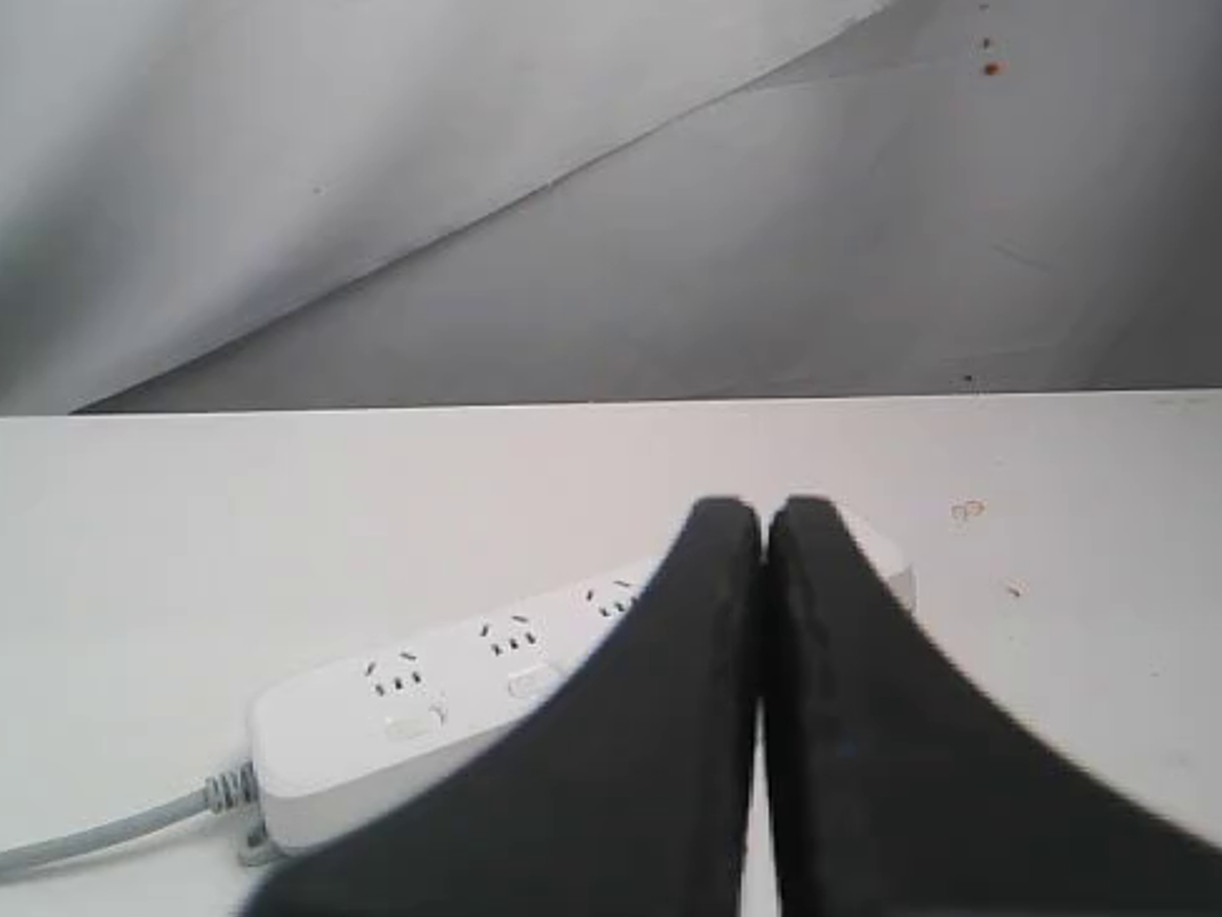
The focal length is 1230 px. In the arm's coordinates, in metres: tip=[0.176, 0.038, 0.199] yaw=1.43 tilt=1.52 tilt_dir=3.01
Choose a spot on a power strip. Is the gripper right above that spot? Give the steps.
Power strip: pixel (356, 732)
Going straight down, the gripper lands: below the picture
Offset right in the picture ≈ -0.144 m
Offset up in the picture ≈ 0.227 m
Picture right, in the arm's axes = (cos(yaw), sin(yaw)) = (cos(1.43), sin(1.43)) = (0.140, 0.990)
Picture up, in the arm's axes = (-sin(yaw), cos(yaw)) = (-0.990, 0.140)
Move = offset right × picture right + offset up × picture up = -0.144 × (0.140, 0.990) + 0.227 × (-0.990, 0.140) = (-0.245, -0.111) m
Goal = tip + move = (0.176, 0.038) + (-0.245, -0.111) = (-0.069, -0.073) m
Distance to move = √((-0.245)² + (-0.111)²) = 0.269 m
Lined up (within 0.02 m)? 0.269 ≥ 0.02, so no
